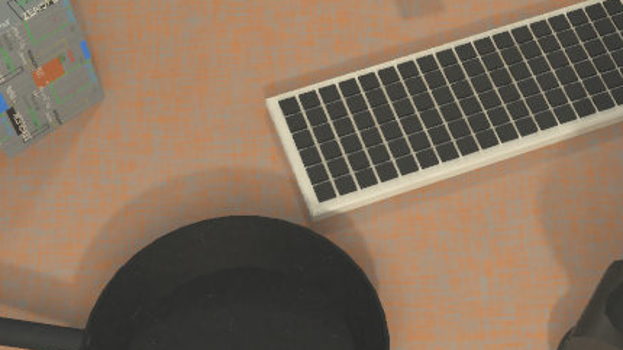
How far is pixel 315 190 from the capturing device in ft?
3.381

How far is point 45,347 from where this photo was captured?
939mm

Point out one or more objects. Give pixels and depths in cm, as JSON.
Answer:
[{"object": "keyboard", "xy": [470, 103], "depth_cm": 106.9}, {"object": "box", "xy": [15, 52], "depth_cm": 99.3}]

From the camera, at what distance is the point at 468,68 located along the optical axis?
108.8cm

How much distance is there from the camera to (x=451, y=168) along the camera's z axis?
1.038 metres

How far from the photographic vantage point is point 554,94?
1.069m

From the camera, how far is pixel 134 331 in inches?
38.67

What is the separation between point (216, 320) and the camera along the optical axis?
3.236ft

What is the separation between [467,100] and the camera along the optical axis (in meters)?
1.070

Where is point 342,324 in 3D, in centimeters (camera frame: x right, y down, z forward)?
(2.5, 12.3, 97.8)
